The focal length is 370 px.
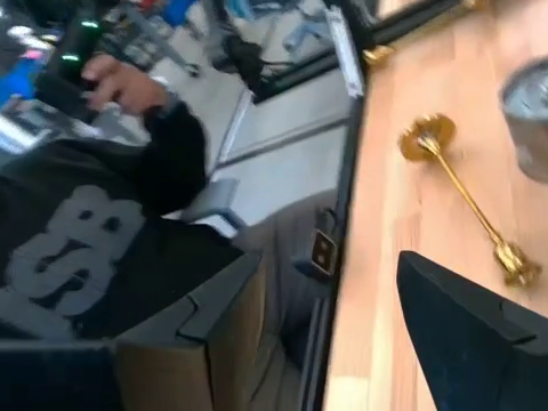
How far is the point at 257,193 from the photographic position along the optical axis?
2099 mm

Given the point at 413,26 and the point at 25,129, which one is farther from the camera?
the point at 25,129

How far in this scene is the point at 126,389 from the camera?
3.8 cm

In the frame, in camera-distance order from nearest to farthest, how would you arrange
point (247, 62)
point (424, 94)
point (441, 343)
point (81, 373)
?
point (81, 373) < point (441, 343) < point (424, 94) < point (247, 62)

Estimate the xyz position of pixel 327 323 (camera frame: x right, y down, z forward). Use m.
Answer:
(0.060, 0.132, 0.410)

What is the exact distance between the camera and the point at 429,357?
84 mm

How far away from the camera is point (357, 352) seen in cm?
37.1

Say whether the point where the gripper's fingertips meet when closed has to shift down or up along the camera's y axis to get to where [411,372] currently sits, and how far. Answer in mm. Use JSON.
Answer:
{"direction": "down", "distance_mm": 133}

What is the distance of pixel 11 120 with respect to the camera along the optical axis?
10.754 ft

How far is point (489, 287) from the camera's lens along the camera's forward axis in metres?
0.322

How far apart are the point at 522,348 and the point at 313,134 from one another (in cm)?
206.9

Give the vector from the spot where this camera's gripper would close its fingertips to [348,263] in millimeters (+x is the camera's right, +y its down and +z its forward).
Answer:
(72, 51, 333)

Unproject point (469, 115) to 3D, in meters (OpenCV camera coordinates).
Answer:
(0.244, -0.112, 0.442)

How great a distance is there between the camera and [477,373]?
0.214ft

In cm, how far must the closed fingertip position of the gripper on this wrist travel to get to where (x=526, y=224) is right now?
31.2

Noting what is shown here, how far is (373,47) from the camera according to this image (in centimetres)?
64.9

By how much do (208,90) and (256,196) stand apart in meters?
1.907

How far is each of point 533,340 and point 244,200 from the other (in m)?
2.102

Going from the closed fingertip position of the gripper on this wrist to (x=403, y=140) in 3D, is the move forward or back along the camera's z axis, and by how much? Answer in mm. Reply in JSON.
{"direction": "forward", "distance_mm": 306}

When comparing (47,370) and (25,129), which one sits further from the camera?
(25,129)

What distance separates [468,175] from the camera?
399mm

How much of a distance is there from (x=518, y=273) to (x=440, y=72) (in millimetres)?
339

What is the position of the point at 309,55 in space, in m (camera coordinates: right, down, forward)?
(0.075, -0.311, 0.762)

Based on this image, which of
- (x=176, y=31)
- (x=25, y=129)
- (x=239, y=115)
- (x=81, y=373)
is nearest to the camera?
(x=81, y=373)

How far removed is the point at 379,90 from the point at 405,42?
11.0 cm

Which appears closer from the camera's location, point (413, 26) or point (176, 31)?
point (413, 26)

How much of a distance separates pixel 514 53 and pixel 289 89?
17.23 inches
